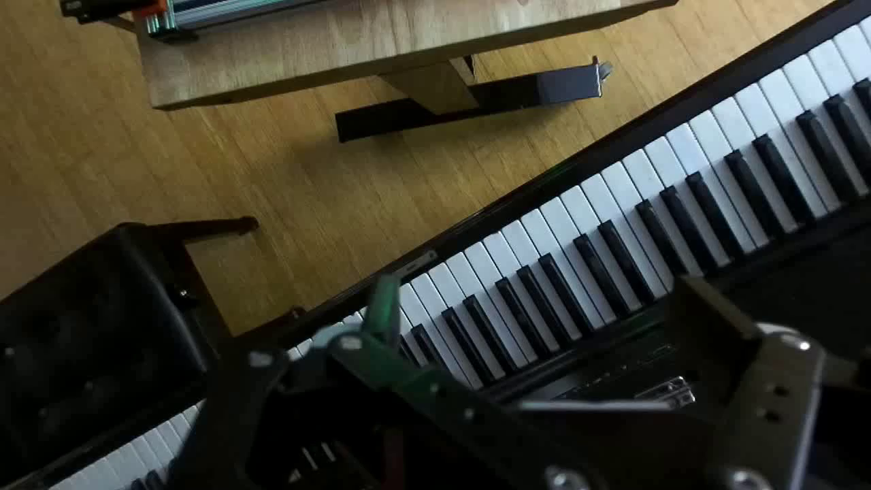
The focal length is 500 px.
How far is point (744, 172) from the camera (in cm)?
48.2
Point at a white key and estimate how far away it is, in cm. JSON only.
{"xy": [751, 99], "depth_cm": 47.5}
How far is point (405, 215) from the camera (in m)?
1.32
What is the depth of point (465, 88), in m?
0.85
